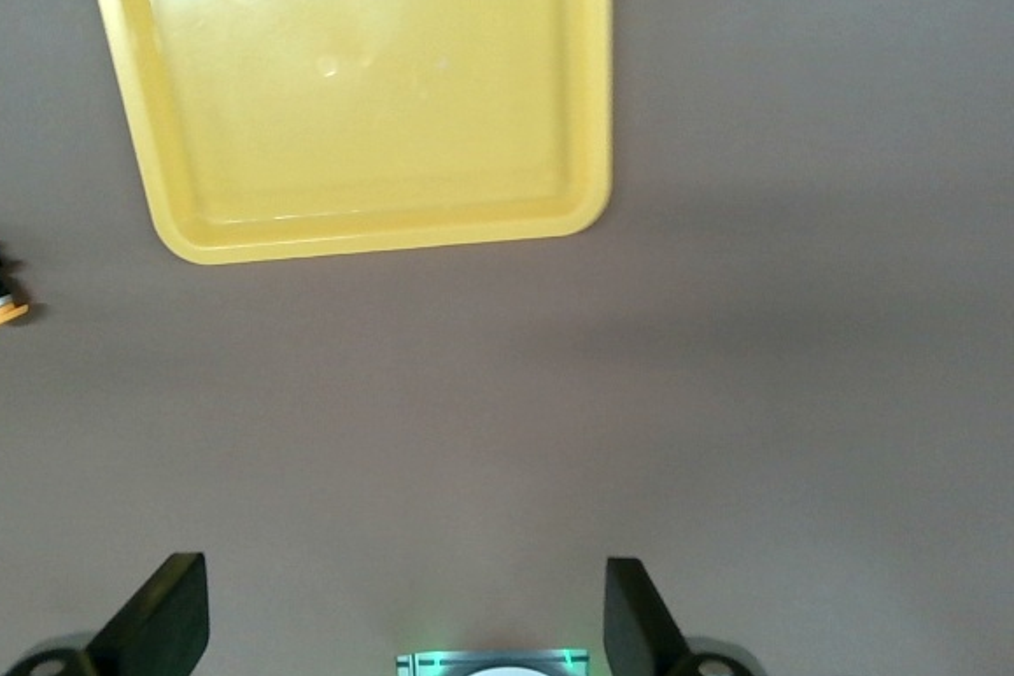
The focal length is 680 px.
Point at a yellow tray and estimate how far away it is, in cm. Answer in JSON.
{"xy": [354, 74], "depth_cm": 48.5}
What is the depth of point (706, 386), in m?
0.579
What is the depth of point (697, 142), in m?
0.505
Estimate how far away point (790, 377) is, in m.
0.576
